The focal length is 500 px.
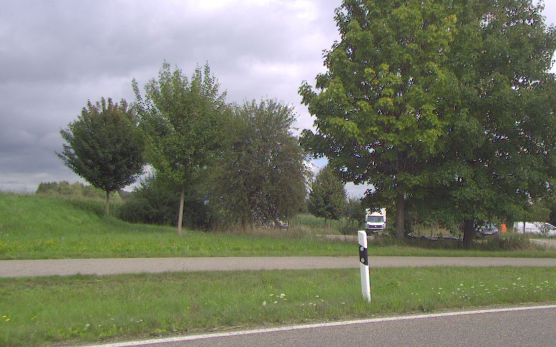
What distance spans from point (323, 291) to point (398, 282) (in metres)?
1.93

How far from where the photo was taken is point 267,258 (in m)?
11.4

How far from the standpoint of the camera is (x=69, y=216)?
69.4 feet

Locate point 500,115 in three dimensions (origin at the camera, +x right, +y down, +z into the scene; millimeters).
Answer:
(7493, -1893, 16727)

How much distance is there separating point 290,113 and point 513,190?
15692 mm

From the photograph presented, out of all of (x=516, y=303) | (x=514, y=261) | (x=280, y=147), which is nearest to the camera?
(x=516, y=303)

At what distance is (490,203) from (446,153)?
95.3 inches

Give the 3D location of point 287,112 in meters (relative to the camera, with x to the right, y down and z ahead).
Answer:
(0.59, -3.68, 31.35)

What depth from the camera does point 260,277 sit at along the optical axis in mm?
8978

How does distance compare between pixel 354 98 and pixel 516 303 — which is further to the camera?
pixel 354 98

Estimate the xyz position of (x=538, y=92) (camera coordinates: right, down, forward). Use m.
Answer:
(8.43, -2.52, 16.06)

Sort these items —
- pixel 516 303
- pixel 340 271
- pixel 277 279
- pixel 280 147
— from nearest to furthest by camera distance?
pixel 516 303 → pixel 277 279 → pixel 340 271 → pixel 280 147

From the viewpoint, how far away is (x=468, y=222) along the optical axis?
63.6ft

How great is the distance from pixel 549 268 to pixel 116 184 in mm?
24244

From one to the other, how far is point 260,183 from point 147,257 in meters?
17.9

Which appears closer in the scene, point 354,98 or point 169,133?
point 354,98

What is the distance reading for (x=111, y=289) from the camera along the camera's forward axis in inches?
299

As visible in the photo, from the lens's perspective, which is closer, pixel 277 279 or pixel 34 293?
pixel 34 293

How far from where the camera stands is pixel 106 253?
1125 centimetres

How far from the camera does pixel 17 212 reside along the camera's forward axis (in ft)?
62.7

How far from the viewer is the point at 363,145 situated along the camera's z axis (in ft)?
57.3

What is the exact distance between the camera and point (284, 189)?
2913cm

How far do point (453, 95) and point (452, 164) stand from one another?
91.8 inches
